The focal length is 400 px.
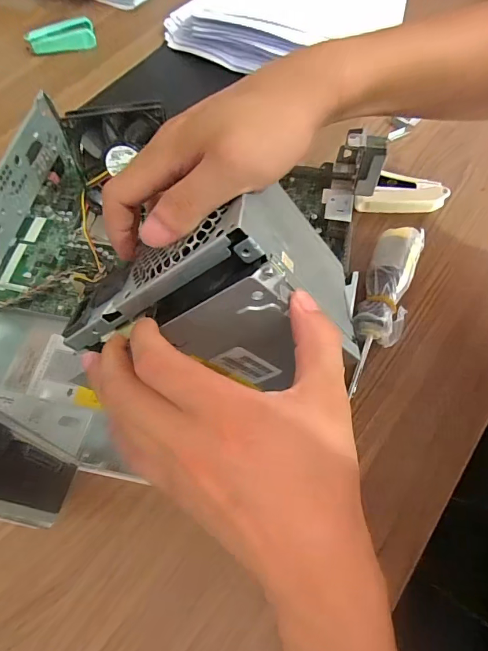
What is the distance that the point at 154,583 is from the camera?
0.287m

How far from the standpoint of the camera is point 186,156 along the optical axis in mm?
210

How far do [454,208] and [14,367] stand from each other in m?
0.459

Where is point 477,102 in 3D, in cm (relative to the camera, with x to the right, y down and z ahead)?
(15.1, -14.5, 26.1)

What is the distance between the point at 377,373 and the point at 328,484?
0.187 metres

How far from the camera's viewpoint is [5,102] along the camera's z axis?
1.723 feet

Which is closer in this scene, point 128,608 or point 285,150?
point 285,150

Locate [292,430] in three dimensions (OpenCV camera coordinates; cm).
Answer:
(2.1, 4.6, 17.6)

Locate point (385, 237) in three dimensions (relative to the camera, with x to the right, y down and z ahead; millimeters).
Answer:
(131, -81, 374)

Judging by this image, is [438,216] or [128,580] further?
[438,216]

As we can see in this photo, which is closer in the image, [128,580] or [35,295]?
[128,580]

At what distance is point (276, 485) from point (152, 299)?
11.7cm

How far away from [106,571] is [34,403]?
13.4 centimetres

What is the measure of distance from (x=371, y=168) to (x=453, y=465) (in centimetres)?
25.6

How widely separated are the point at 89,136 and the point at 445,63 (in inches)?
11.70

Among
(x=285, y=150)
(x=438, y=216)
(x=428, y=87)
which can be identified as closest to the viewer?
(x=285, y=150)

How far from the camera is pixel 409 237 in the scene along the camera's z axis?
1.217 ft

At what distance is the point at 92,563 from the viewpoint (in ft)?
0.970

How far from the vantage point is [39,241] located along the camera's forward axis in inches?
16.07

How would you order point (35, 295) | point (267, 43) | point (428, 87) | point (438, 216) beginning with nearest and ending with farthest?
point (428, 87), point (35, 295), point (438, 216), point (267, 43)

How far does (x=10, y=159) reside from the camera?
36.5 cm

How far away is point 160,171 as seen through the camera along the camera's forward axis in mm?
220

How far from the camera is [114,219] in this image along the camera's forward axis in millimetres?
239
